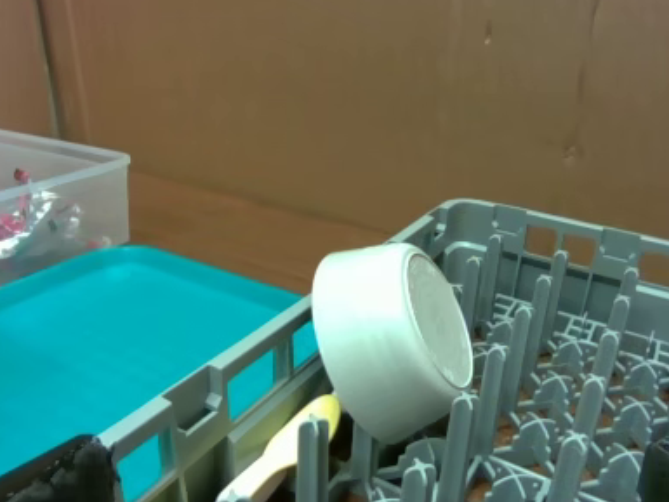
- Which one is farther, camera-wise: the spot at column 529, row 501 or the spot at column 58, row 297? Answer in a sentence.
- In terms of distance to the camera, between the spot at column 529, row 501 and the spot at column 58, row 297 the larger belongs to the spot at column 58, row 297.
- Which is closer: the spot at column 569, row 30, the spot at column 299, row 165? Answer in a sentence.
- When the spot at column 569, row 30 and the spot at column 299, row 165 are compared by distance to the camera, the closer is the spot at column 569, row 30.
- So is the spot at column 136, row 96 further from the camera than 70 in, would you say? (Y/N)
- N.
- How far does the spot at column 362, row 410 lie from the point of view of this shot? Answer in a sentence.
- From the viewpoint of this photo, the spot at column 362, row 410 is 11.1 in away.
- What's the straight distance from the spot at column 569, row 30 over to the spot at column 230, row 240? Reply in plain English.
- Straight-line distance, the spot at column 569, row 30 to the spot at column 230, row 240: 16.8 in.
- Give me the depth of the spot at column 230, row 240. Answer in a sentence.
- In this image, the depth of the spot at column 230, row 240 is roughly 26.6 in.
- Kindly provide the distance between the spot at column 58, row 297 and the spot at column 299, row 165. Answer in a sentence.
- The spot at column 58, row 297 and the spot at column 299, row 165 sit about 13.5 in from each other.
